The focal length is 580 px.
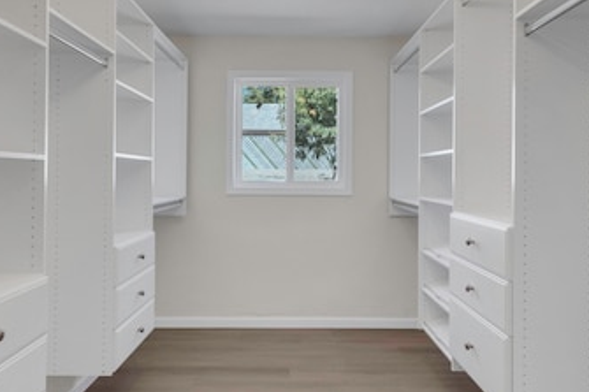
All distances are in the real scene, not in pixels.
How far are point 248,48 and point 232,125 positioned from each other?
2.11ft

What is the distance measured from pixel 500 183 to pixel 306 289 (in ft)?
7.42

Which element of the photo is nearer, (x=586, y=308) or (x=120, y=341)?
(x=586, y=308)

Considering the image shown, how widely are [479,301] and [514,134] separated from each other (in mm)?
756

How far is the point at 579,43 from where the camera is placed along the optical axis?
2.06 meters

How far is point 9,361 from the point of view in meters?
1.65

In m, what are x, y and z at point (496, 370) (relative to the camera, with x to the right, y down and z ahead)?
(0.76, 0.65, 2.24)

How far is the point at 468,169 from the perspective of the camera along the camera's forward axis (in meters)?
2.86

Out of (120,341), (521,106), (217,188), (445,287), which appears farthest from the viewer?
(217,188)

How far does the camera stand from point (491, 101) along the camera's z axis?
2.86m

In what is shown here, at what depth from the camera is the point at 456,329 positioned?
109 inches

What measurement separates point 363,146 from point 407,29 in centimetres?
99

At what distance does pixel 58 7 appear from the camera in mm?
2734

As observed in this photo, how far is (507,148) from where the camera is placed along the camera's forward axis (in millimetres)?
2880

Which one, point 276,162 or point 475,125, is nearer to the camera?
point 475,125

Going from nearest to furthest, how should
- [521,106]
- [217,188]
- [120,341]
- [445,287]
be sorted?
[521,106] → [120,341] → [445,287] → [217,188]

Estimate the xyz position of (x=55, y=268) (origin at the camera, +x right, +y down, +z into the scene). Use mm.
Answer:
(-1100, 328, 2681)

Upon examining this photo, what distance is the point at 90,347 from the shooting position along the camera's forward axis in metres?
2.70

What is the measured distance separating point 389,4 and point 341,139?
130cm

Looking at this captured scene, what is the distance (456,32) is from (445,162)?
1.01m

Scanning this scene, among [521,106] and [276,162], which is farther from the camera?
[276,162]

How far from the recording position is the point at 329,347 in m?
4.28

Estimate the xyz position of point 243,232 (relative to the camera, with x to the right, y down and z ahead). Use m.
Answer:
(-0.42, 0.30, 4.77)
